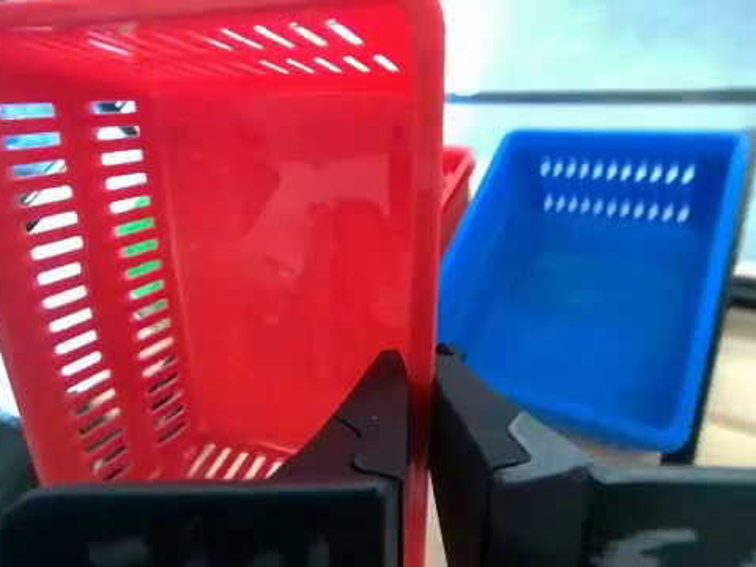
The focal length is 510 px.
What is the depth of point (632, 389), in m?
0.244
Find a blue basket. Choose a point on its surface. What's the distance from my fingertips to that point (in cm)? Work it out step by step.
Where the fingertips would meet: pixel (417, 372), depth ≈ 10.9 cm
Blue basket: pixel (586, 266), depth ≈ 29.1 cm
Forward = object depth - fingertip depth = 29.1 - 10.9 = 18.2 cm
Right of the fingertips ≈ 11.4 cm
Down from the fingertips ≈ -2.9 cm
Distance = √(forward² + right² + down²) = √(18.2² + 11.4² + (-2.9)²) = 21.7 cm
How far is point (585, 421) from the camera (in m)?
0.193
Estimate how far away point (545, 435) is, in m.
0.069
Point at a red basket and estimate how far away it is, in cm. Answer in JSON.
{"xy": [191, 142], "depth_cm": 17.2}
